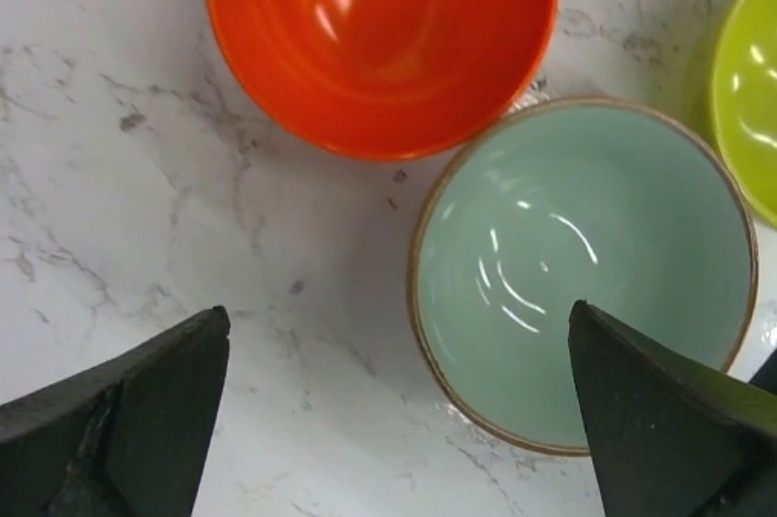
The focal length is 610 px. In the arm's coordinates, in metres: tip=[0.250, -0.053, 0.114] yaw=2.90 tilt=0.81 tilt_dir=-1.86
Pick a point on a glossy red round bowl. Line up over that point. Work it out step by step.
Glossy red round bowl: pixel (383, 3)
Spot straight below the gripper: (389, 272)
Offset right in the picture ~ -0.002 m
Offset up in the picture ~ 0.101 m
Picture right, in the arm's axes = (cos(yaw), sin(yaw)) = (cos(2.90), sin(2.90)) = (-0.971, 0.239)
Picture up, in the arm's axes = (-sin(yaw), cos(yaw)) = (-0.239, -0.971)
Move = offset right * picture right + offset up * picture up = -0.002 * (-0.971, 0.239) + 0.101 * (-0.239, -0.971) = (-0.022, -0.099) m
New position = tip + move = (0.250, -0.053) + (-0.022, -0.099) = (0.228, -0.152) m
Length of the move = sqrt((-0.022)**2 + (-0.099)**2) = 0.101 m
Lined up already (within 0.02 m)? 0.101 >= 0.02, so no
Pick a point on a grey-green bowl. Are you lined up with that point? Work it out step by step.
Grey-green bowl: pixel (591, 200)
Spot straight below the gripper: (389, 272)
Offset right in the picture ~ 0.078 m
Offset up in the picture ~ 0.030 m
Picture right, in the arm's axes = (cos(yaw), sin(yaw)) = (cos(2.90), sin(2.90)) = (-0.971, 0.239)
Picture up, in the arm's axes = (-sin(yaw), cos(yaw)) = (-0.239, -0.971)
Move = offset right * picture right + offset up * picture up = 0.078 * (-0.971, 0.239) + 0.030 * (-0.239, -0.971) = (-0.083, -0.010) m
New position = tip + move = (0.250, -0.053) + (-0.083, -0.010) = (0.167, -0.063) m
Length of the move = sqrt((-0.083)**2 + (-0.010)**2) = 0.084 m
Lined up (within 0.02 m)? 0.084 >= 0.02, so no
